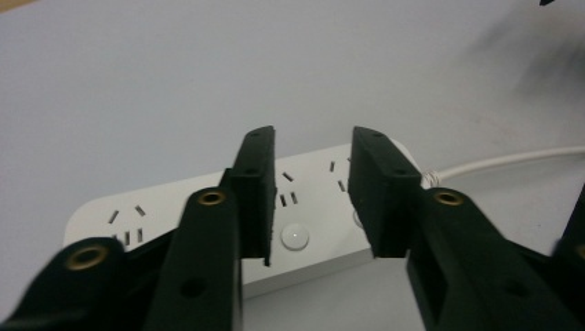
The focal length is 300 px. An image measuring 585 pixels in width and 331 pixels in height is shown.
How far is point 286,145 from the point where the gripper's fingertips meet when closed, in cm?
12.5

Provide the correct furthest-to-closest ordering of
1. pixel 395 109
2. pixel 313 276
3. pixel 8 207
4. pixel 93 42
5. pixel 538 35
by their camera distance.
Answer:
pixel 538 35
pixel 93 42
pixel 395 109
pixel 8 207
pixel 313 276

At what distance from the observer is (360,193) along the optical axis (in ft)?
0.332

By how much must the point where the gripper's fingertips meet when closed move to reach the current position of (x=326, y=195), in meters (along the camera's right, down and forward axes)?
(0.015, 0.022, 0.068)

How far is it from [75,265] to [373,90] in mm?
255

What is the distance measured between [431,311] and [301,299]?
0.375ft

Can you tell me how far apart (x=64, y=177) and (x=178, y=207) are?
0.107 m

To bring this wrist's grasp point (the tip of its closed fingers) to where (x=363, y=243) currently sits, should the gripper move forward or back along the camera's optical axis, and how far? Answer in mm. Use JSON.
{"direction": "forward", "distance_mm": 53}

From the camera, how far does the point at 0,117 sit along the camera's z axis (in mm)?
236

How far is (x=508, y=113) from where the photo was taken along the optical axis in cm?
26.1

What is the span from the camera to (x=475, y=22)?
0.338 metres

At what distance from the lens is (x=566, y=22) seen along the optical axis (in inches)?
13.50

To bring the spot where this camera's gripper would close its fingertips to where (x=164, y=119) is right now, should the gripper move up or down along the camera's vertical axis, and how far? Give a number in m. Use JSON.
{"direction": "up", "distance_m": 0.033}

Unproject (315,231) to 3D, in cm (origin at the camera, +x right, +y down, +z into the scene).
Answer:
(1.2, 3.6, 16.3)

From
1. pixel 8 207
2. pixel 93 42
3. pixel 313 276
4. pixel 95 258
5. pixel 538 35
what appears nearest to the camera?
pixel 95 258

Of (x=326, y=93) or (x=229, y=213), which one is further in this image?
(x=326, y=93)

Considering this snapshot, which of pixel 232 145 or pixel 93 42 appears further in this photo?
pixel 93 42

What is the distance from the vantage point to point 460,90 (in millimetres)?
274

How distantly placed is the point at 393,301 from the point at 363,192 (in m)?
0.108

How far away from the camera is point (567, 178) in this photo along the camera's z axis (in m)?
0.225

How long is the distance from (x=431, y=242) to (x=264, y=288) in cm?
11.6

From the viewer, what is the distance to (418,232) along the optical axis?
77 millimetres

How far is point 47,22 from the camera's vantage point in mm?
310

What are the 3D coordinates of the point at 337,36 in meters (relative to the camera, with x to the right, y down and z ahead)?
(0.047, -0.135, 0.313)

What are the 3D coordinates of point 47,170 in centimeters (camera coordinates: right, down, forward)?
(-17.5, 0.3, 21.2)

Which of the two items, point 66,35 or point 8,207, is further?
point 66,35

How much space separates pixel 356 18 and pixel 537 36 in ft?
0.654
